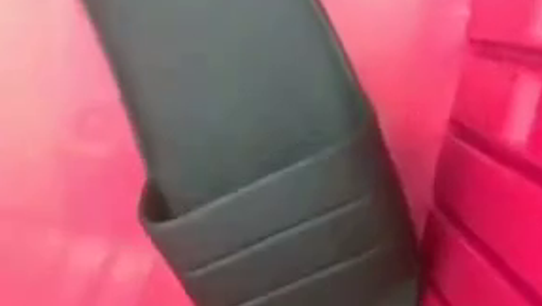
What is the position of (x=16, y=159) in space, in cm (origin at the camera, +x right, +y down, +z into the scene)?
(-11.0, 0.3, 26.0)

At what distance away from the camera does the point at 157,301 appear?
0.271m

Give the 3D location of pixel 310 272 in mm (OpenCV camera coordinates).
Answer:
(14, 42, 212)

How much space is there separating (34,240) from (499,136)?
19.5 centimetres

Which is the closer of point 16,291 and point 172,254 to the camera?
point 172,254

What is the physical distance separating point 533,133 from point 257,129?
0.091 m

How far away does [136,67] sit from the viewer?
226mm

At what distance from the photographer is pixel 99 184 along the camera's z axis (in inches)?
10.35

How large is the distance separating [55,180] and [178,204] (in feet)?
0.219

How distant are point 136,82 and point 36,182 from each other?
7.4cm

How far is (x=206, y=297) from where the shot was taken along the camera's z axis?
21.5 cm

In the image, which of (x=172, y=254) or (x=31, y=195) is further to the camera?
(x=31, y=195)

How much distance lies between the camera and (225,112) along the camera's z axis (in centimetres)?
22.5

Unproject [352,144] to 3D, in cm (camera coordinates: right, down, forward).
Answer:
(2.7, -0.2, 20.8)

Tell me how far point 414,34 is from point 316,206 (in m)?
0.091

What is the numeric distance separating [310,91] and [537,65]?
73 millimetres

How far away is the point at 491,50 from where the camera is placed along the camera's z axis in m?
0.226

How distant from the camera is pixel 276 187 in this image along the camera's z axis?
0.201 m

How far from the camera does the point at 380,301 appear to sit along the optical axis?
0.754 feet

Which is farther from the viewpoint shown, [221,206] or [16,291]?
[16,291]

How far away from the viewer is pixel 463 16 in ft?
0.824
